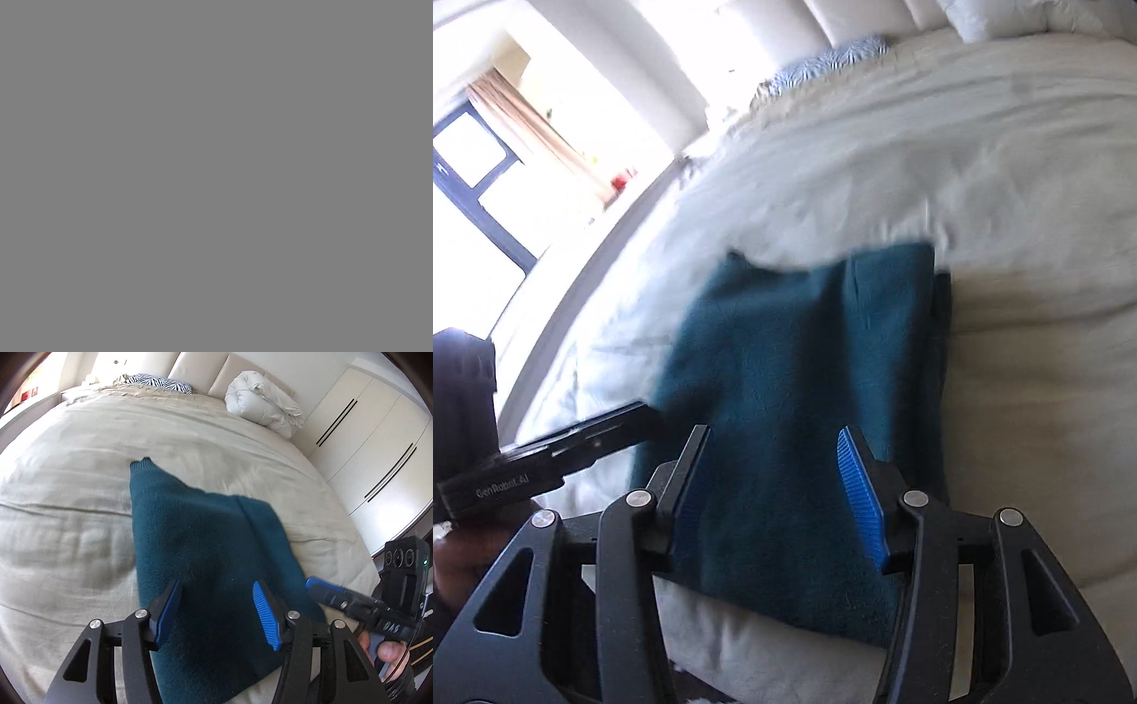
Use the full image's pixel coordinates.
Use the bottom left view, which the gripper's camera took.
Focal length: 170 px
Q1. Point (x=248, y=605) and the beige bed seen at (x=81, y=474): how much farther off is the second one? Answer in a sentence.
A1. Measured from the camera, the beige bed seen at (x=81, y=474) sits behind point (x=248, y=605) by 2.4 cm.

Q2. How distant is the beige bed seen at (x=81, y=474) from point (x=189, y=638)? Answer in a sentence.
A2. The Euclidean distance from point (x=189, y=638) to the beige bed seen at (x=81, y=474) measures 26.7 cm.

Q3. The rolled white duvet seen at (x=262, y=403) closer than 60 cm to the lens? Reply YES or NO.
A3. NO.

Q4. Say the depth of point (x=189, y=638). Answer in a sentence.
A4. Point (x=189, y=638) lies at roughly 11.0 cm from the camera.

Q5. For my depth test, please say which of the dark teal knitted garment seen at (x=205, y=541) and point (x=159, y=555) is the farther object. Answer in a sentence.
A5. Depth comparison of the dark teal knitted garment seen at (x=205, y=541) and point (x=159, y=555): the farther is the dark teal knitted garment seen at (x=205, y=541).

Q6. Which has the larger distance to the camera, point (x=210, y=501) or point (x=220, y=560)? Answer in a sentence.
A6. Of point (x=210, y=501) and point (x=220, y=560), the more remote from the camera is point (x=210, y=501).

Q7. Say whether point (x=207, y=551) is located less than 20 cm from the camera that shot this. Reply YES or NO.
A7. YES.

